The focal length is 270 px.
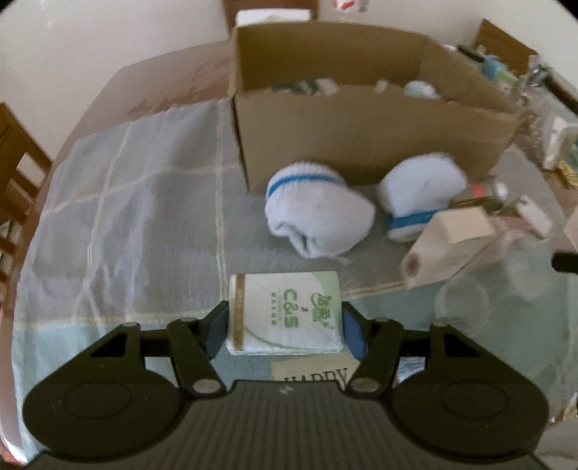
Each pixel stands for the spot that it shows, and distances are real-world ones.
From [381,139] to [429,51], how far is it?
25.4 cm

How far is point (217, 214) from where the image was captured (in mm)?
250

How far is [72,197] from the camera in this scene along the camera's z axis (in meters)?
0.268

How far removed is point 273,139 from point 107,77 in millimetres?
1304

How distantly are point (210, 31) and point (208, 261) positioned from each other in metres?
1.144

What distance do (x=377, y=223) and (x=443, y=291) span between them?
9.0cm

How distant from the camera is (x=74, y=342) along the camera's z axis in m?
0.181

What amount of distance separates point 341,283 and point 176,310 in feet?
0.452

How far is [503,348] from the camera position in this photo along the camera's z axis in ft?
0.576

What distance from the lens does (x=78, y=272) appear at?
0.708 feet

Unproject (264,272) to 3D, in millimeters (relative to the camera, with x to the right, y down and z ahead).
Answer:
(-18, 24, 221)

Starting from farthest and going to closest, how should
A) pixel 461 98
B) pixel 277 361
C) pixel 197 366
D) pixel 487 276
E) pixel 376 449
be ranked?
pixel 461 98
pixel 487 276
pixel 277 361
pixel 197 366
pixel 376 449

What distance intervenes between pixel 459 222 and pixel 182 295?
217 mm

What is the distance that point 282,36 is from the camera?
292 millimetres

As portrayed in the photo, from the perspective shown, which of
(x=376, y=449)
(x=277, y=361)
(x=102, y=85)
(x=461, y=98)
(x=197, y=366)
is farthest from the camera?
(x=102, y=85)

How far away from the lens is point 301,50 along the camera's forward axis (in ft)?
1.032

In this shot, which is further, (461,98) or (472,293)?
(461,98)

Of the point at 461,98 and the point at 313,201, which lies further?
the point at 461,98

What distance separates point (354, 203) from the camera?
21.5 centimetres

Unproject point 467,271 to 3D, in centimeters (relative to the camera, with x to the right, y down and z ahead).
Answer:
(17.4, 2.8, 21.6)

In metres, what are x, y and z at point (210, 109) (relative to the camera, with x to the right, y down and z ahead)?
(-0.109, -0.190, 0.339)

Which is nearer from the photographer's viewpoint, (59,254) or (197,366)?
(197,366)

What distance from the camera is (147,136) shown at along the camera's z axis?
0.318m
